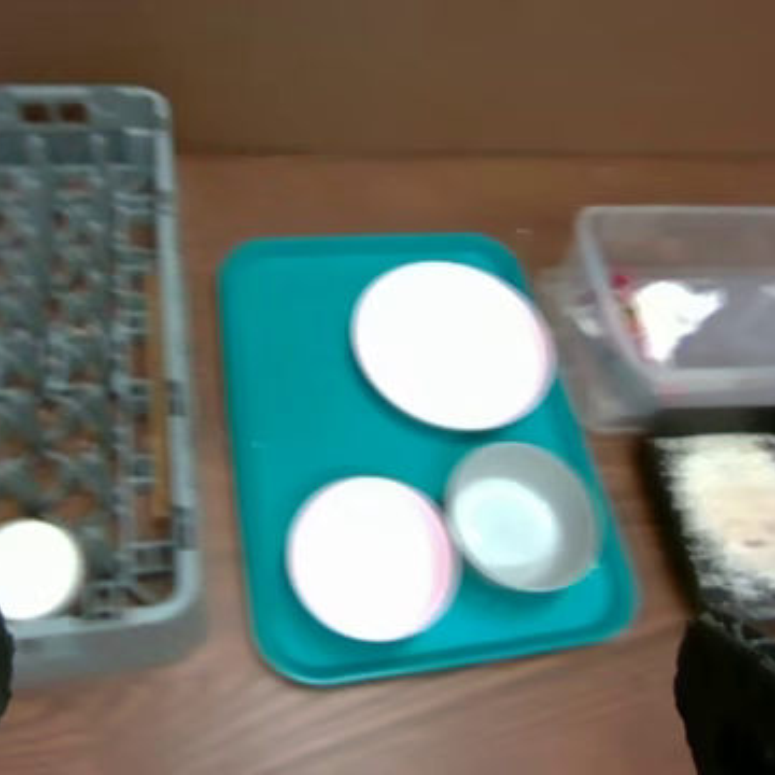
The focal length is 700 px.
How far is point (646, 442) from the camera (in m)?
0.626
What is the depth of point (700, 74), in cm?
76.7
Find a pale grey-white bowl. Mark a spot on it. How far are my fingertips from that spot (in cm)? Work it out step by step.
Where the fingertips would meet: at (340, 636), depth ≈ 9.5 cm
Pale grey-white bowl: at (519, 509), depth ≈ 58.4 cm
Ahead = object depth - fingertip depth = 58.4 - 9.5 = 48.9 cm
Right of the fingertips ≈ 14.5 cm
Down from the fingertips ≈ 6.7 cm
Straight-line distance = √(ahead² + right² + down²) = √(48.9² + 14.5² + 6.7²) = 51.4 cm
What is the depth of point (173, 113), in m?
0.713
